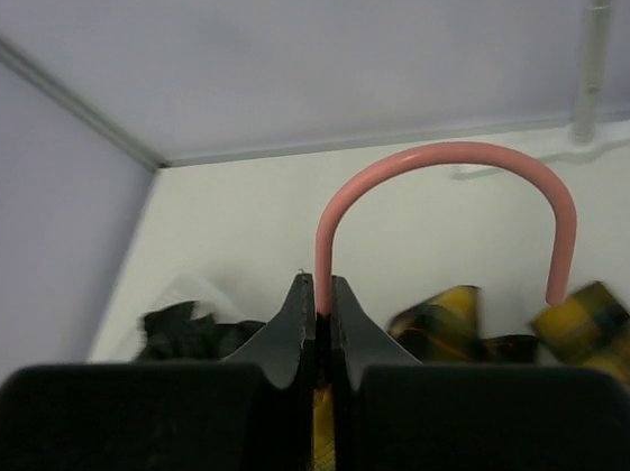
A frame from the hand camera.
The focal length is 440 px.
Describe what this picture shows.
A black gripper holds a pink, hook-shaped rod above a white surface with dark and yellow checked cloth-like items lying on it.
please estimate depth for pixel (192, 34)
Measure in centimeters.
The depth is 65.0 cm.
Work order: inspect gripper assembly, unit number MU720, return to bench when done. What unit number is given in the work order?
MU720
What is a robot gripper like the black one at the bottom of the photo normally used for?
Grasping and holding objects
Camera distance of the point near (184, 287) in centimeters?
It's 72.1 cm away.
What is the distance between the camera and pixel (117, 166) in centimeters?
Approximately 96.5 cm.
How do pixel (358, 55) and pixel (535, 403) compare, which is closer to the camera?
It's pixel (535, 403).
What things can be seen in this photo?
A black gripper, a curved pink rod, yellow and black checked cloth-like items, a dark crumpled item, a white surface, pale walls and a white post.
